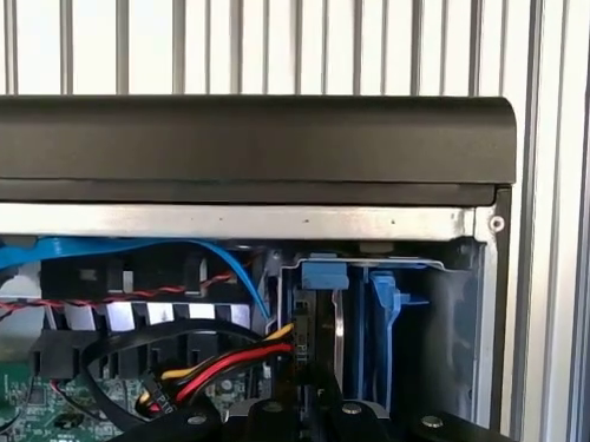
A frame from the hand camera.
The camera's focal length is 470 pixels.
Question: Which one's nearer, point x=509, y=252 or point x=430, y=288?
Answer: point x=509, y=252

Question: How far do you reckon point x=439, y=358 is from the disk at x=321, y=336?
Answer: ~0.062 m

Question: Tell me the distance from the camera to point x=14, y=324.
Answer: ~0.312 m

Question: Need depth of the disk at x=321, y=336 from the camera.
Answer: ~0.174 m

Question: Need depth of point x=119, y=301 from the camera.
Answer: ~0.215 m

Question: How far is point x=135, y=213 from where the picture was taken?
Answer: ~0.153 m

